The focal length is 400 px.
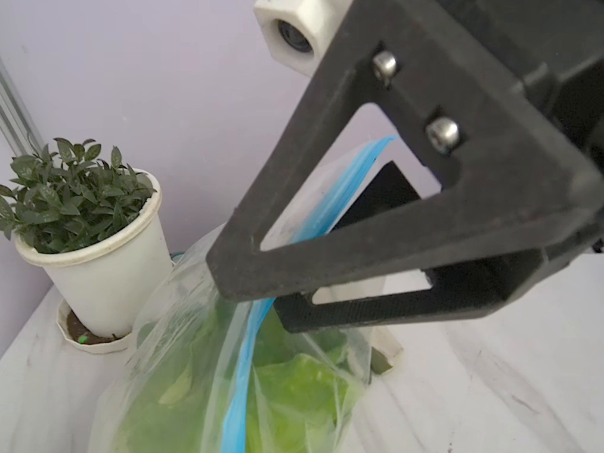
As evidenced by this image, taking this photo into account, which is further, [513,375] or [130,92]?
[130,92]

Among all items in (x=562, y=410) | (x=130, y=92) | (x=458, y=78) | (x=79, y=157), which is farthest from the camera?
(x=130, y=92)

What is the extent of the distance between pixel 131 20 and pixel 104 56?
0.183ft

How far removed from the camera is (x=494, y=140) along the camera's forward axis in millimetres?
84

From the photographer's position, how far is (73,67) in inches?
18.49

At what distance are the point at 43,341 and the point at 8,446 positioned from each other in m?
0.134

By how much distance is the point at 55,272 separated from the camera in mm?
380

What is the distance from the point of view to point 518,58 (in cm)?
8.9

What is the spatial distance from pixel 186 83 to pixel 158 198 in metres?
0.145

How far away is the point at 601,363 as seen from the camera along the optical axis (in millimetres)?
399

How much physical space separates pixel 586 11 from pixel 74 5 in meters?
0.502

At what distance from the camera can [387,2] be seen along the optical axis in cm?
9.4

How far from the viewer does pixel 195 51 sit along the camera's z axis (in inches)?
18.03

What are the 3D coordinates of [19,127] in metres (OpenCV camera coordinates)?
(-0.389, -0.129, 0.499)

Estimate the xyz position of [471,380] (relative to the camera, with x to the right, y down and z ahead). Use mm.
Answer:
(149, 133, 392)

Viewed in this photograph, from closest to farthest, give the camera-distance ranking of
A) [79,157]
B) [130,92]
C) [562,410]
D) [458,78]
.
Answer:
[458,78], [562,410], [79,157], [130,92]

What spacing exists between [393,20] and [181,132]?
0.461 meters

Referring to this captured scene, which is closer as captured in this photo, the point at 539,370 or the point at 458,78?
the point at 458,78

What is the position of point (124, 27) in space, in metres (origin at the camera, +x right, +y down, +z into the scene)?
(-0.206, -0.214, 0.445)

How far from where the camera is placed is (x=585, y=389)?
381 mm

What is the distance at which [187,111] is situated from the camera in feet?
1.632

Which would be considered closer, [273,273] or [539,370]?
[273,273]

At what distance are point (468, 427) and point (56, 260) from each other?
397 mm
